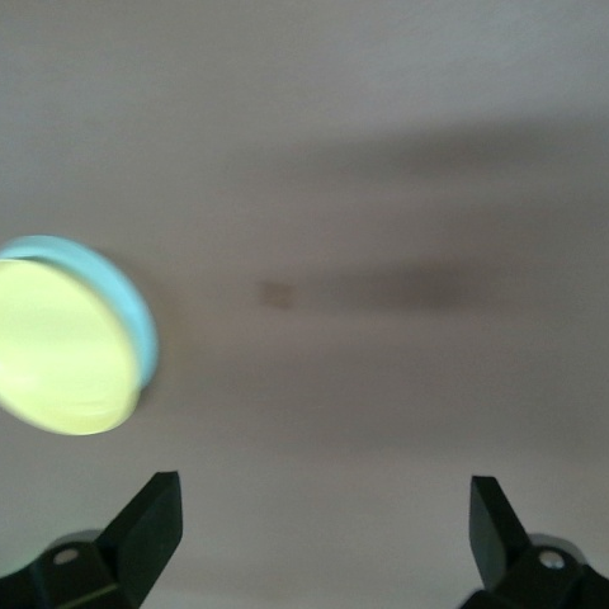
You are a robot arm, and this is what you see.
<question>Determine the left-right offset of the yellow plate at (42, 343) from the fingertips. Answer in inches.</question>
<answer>It's 11 in to the left.</answer>
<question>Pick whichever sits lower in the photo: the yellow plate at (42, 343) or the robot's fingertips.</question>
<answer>In the photo, the robot's fingertips appear lower than the yellow plate at (42, 343).</answer>
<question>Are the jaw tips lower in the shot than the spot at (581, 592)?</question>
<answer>No.</answer>
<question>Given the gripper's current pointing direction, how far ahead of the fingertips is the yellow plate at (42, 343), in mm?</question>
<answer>293 mm more.</answer>
